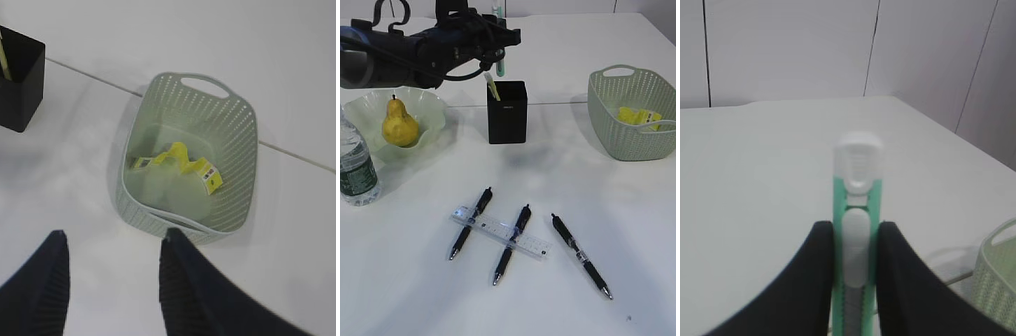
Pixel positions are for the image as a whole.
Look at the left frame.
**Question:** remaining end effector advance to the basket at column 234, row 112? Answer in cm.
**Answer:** 37.6 centimetres in the pointing direction.

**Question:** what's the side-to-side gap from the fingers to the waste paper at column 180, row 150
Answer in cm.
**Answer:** Just about 9.8 centimetres to the right.

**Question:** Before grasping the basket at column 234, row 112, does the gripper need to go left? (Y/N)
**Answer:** N

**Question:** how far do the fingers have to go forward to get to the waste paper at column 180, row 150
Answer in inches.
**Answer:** 14.0 inches or so.

